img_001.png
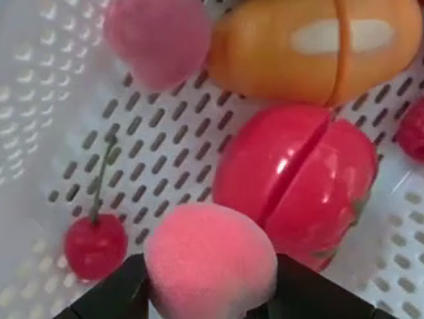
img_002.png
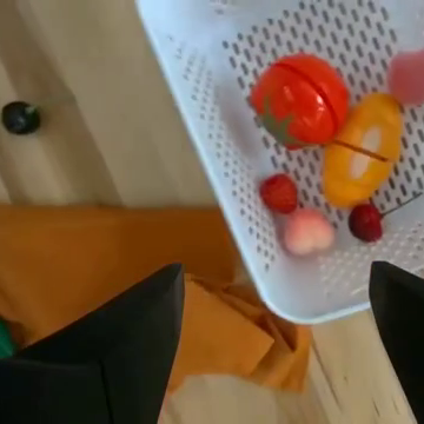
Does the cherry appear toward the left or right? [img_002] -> right
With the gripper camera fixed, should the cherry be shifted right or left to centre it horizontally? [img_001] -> right
